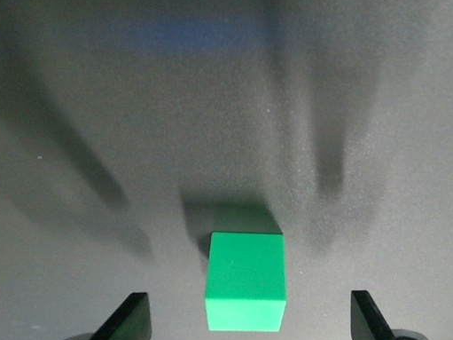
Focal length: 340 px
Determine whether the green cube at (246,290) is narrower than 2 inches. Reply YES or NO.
YES

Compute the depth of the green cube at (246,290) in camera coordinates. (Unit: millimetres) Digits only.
146

